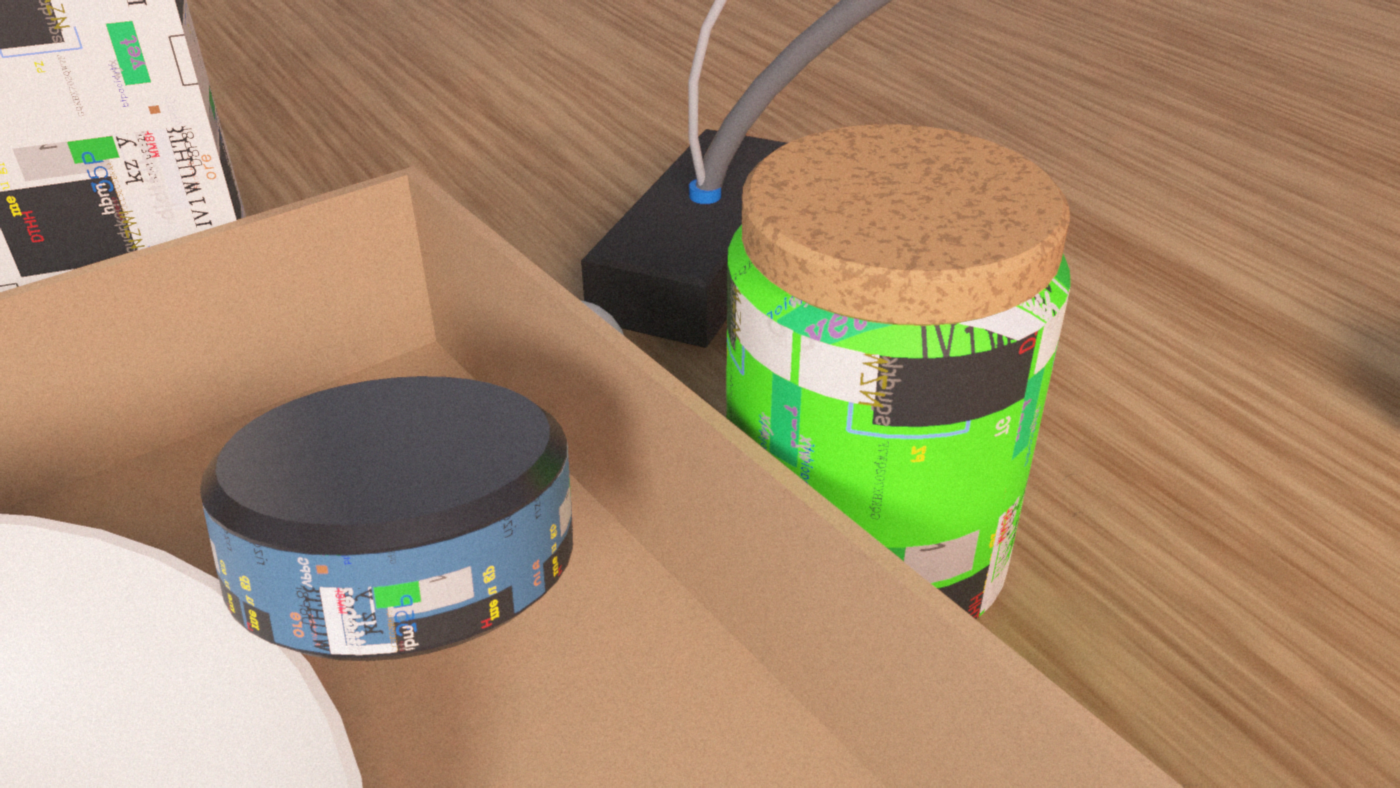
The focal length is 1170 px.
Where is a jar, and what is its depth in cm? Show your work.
Position in the image: (901, 335)
Endpoints: (727, 322), (1046, 393)
Span in the image = √((1046 − 727)² + (393 − 322)²) = 327 px
Actual span ≈ 8.3 cm
Distance from the camera = focal length × actual span ÷ span in the image = 1170 × 8.3 ÷ 327 = 29.7 cm
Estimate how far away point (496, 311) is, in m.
0.394
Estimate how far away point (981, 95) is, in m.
0.650
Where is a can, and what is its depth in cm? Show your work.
Position in the image: (389, 516)
Endpoints: (212, 550), (569, 486)
Span in the image = √((569 − 212)² + (550 − 486)²) = 363 px
Actual span ≈ 7.9 cm
Distance from the camera = focal length × actual span ÷ span in the image = 1170 × 7.9 ÷ 363 = 25.5 cm
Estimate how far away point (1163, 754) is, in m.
0.310
